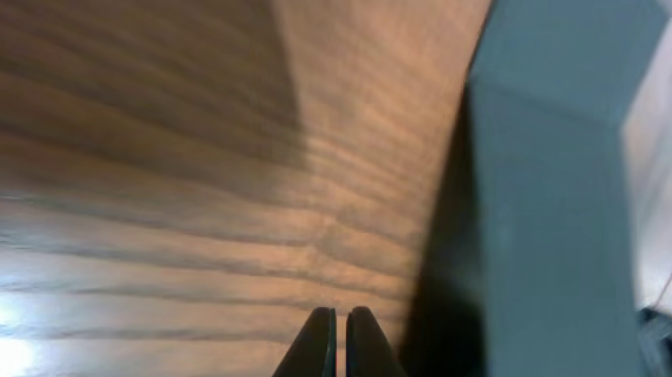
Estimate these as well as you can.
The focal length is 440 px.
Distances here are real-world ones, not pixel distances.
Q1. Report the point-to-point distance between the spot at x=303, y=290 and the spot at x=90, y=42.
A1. 9.4 cm

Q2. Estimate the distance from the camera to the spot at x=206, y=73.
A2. 9.4 cm

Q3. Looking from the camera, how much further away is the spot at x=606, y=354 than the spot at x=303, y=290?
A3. 9.2 cm

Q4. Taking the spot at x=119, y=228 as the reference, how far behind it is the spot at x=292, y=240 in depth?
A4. 3.6 cm

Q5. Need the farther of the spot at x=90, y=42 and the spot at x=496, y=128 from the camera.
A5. the spot at x=496, y=128

